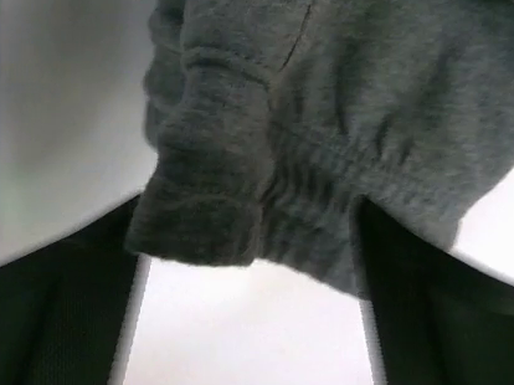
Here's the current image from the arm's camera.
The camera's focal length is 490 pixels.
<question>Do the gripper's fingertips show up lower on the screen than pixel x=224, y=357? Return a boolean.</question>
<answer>False.</answer>
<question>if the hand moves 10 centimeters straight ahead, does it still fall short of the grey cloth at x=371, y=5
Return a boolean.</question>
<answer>false</answer>
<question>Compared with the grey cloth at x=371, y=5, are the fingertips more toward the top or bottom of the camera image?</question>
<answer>The fingertips are nearer the bottom of the camera image than the grey cloth at x=371, y=5.</answer>
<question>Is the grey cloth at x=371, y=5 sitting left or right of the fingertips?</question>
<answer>Should be right.</answer>
